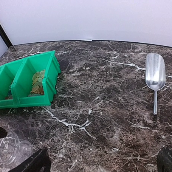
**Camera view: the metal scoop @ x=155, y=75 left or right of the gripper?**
Right.

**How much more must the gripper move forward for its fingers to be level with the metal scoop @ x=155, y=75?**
245 mm.

